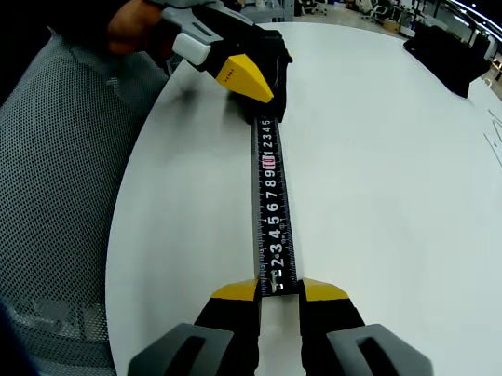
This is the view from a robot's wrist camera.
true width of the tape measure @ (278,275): 2.4 cm.
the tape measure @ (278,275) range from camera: 11.5 cm.
